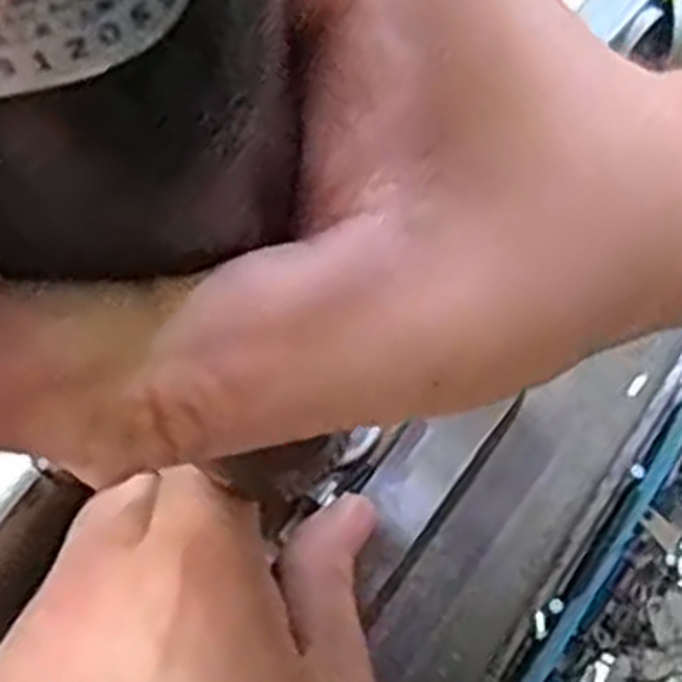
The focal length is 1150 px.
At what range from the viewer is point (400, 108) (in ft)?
0.389

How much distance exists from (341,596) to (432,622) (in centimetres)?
5.4

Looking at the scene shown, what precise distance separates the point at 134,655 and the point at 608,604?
0.508ft

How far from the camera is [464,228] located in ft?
0.410

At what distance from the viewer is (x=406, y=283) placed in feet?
0.402

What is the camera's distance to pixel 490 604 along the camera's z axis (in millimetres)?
307

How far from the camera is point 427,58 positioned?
11.9 centimetres

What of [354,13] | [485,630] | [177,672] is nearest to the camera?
[354,13]

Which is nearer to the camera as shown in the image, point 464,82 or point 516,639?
point 464,82

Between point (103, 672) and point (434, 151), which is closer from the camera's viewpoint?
point (434, 151)

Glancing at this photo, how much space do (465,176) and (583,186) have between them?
0.055ft

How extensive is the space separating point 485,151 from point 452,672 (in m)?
0.207

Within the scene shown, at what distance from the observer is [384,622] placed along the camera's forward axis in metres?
0.299

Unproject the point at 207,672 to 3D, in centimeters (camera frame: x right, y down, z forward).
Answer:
(-2.3, 5.9, 20.5)

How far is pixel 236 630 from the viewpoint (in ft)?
0.688

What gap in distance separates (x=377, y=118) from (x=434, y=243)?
0.049 ft

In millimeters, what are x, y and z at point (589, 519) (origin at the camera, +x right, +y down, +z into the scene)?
(69, 50, 317)

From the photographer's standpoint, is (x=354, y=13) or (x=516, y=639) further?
(x=516, y=639)

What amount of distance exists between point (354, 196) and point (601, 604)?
22.7 cm

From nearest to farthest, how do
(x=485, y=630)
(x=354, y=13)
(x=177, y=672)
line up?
(x=354, y=13)
(x=177, y=672)
(x=485, y=630)

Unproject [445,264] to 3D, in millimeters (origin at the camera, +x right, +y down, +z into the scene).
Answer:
(11, -8, 125)

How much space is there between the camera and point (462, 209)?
0.408 feet

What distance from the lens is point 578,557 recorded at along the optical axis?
1.033 ft
